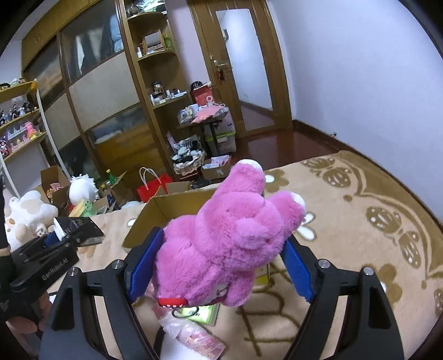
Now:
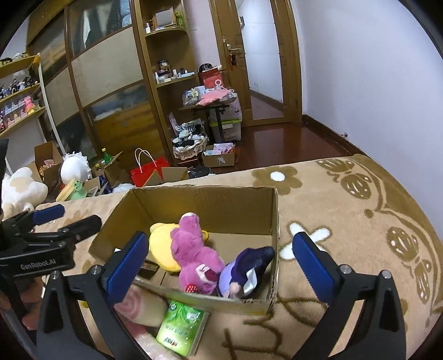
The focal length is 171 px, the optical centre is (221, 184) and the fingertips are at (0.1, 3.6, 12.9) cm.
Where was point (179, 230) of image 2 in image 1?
[197, 222]
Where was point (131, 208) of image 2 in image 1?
[152, 213]
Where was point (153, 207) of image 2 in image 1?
[169, 211]
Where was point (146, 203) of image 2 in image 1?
[163, 208]
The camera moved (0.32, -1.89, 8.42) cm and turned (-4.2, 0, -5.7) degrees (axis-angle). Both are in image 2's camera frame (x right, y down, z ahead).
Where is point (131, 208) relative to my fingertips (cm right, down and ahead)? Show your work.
In image 1: (152, 213)
Lens distortion: too large to triangulate
Depth ≈ 27.0 cm
Right of the camera ≈ -15.8 cm
Down from the camera ≈ 4.3 cm
Offset = (right, down, depth) − fingertips = (-15.8, 4.3, 27.0) − (0.1, 3.6, 12.9) = (-15.9, 0.7, 14.1) cm
Would the fingertips close on that exact spot? no
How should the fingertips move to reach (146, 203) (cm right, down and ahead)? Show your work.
In image 1: (163, 208)
Lens distortion: too large to triangulate
Depth ≈ 28.9 cm
Right of the camera ≈ -13.6 cm
Down from the camera ≈ 3.5 cm
Offset = (right, down, depth) − fingertips = (-13.6, 3.5, 28.9) − (0.1, 3.6, 12.9) = (-13.7, -0.1, 16.0) cm
Would the fingertips close on that exact spot? no
